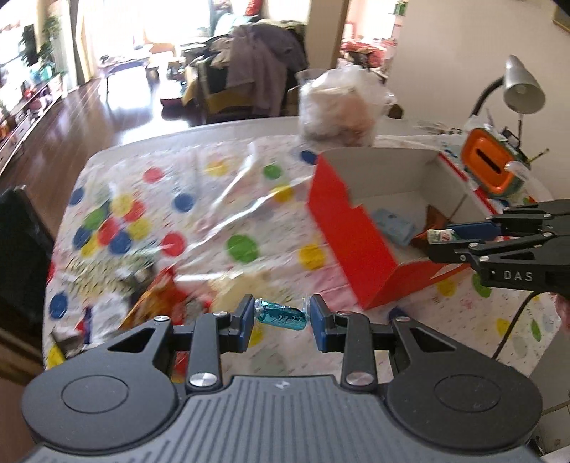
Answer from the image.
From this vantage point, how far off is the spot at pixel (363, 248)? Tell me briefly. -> Estimated at 30.9 centimetres.
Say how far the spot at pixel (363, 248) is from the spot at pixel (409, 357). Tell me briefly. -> I'd say 25.1 centimetres.
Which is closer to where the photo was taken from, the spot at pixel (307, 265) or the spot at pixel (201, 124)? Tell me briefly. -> The spot at pixel (307, 265) is closest.
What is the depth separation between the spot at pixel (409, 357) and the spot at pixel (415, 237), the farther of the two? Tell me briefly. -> I'd say 32.8 centimetres.
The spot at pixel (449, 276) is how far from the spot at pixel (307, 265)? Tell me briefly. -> Approximately 24.3 centimetres.
